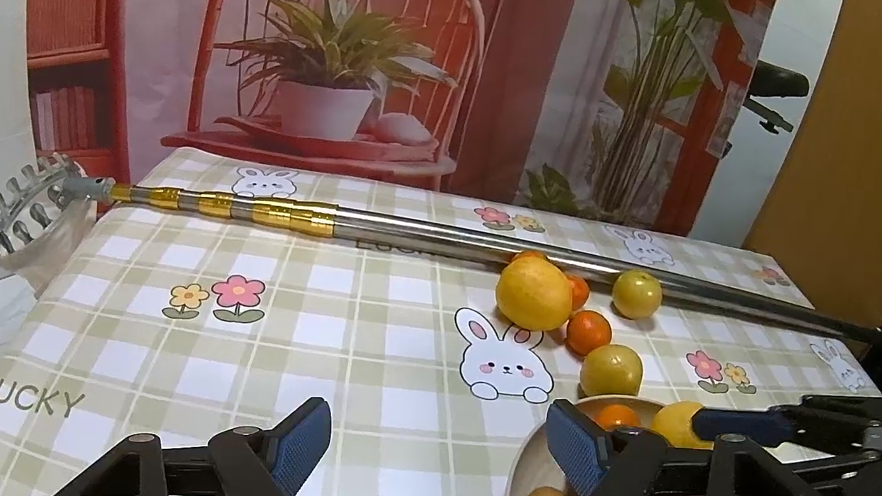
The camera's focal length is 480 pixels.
The big yellow citrus has a depth from the camera of 36cm.
As the crow flies, the yellow-green fruit at (610, 369) to the long metal pole at (445, 240) is 19cm.
A string stretched from the big yellow citrus at (533, 293) to the plate at (512, 490) would measure 16cm.
The real-world width of the big yellow citrus is close to 6cm.
